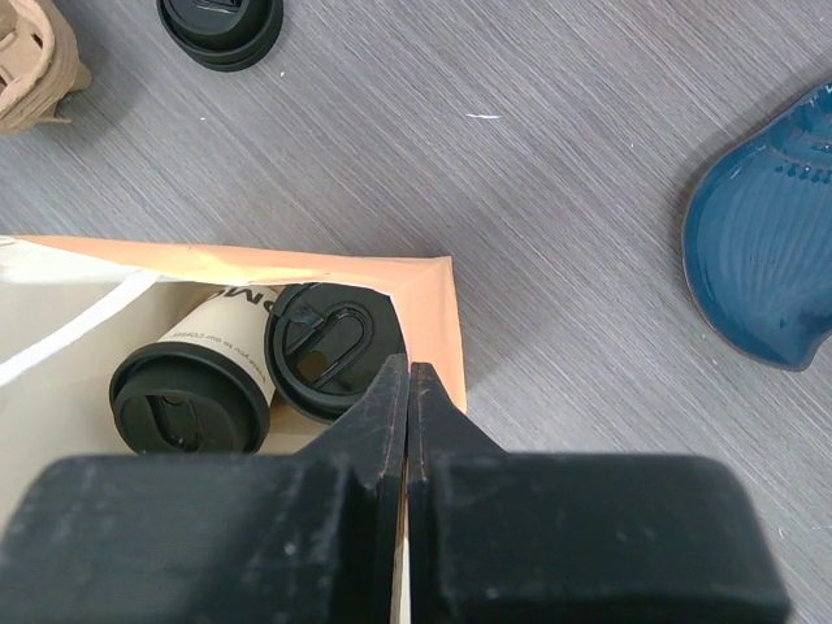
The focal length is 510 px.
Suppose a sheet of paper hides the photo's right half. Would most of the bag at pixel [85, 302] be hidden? no
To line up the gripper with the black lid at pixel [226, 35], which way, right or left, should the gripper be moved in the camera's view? left
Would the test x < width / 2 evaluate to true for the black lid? yes
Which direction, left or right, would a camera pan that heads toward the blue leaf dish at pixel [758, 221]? right
